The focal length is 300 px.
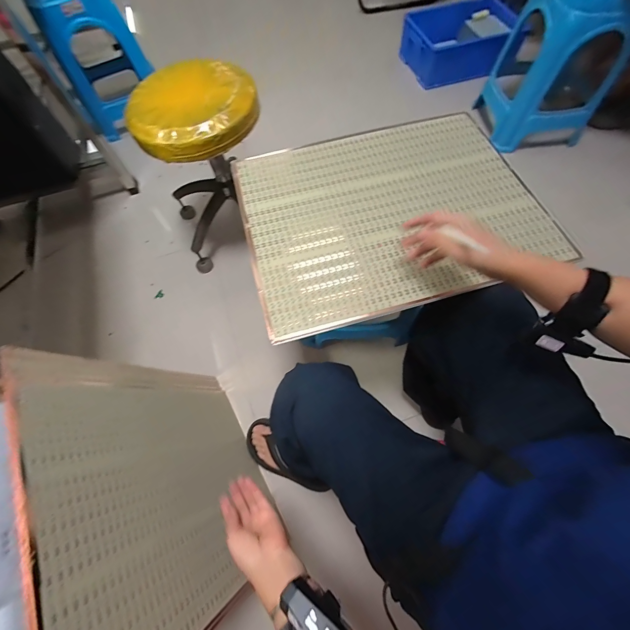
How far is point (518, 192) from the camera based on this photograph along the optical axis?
0.55m

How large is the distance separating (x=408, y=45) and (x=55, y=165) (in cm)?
160.8

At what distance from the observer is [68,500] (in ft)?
1.24

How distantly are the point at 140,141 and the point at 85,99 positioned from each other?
2.930 feet

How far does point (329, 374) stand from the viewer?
45.2 centimetres

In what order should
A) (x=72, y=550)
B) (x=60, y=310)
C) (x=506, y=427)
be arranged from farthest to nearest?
(x=60, y=310) > (x=506, y=427) > (x=72, y=550)

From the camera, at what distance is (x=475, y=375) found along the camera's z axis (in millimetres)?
506

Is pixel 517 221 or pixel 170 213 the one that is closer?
pixel 517 221

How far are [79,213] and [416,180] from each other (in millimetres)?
1261

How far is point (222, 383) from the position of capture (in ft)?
2.93

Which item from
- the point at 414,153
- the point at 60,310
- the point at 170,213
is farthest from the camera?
the point at 170,213

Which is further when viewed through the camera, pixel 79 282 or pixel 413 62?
pixel 413 62

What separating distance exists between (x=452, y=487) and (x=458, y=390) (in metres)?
0.19

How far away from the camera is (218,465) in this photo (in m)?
0.65

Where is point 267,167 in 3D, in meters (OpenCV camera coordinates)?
(-0.096, -0.297, 0.602)

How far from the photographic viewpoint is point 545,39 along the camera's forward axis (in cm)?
98.6

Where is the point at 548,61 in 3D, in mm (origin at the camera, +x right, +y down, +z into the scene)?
(778, -846, 997)

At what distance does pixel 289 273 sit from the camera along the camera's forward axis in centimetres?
50.0

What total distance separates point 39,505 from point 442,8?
2091 mm

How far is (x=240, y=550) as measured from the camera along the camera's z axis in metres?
0.38

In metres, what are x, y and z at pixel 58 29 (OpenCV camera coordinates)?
(-0.938, -1.043, 1.093)

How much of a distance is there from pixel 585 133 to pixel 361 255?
1.54 metres

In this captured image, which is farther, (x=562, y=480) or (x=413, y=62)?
(x=413, y=62)
